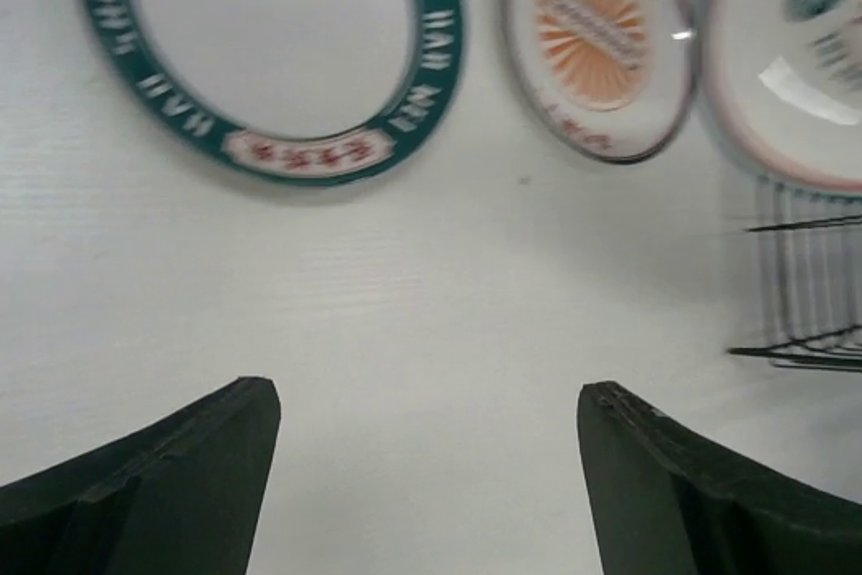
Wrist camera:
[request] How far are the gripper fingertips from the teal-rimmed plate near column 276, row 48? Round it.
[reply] Measured from the fingertips, the teal-rimmed plate near column 276, row 48 is 0.26m away.
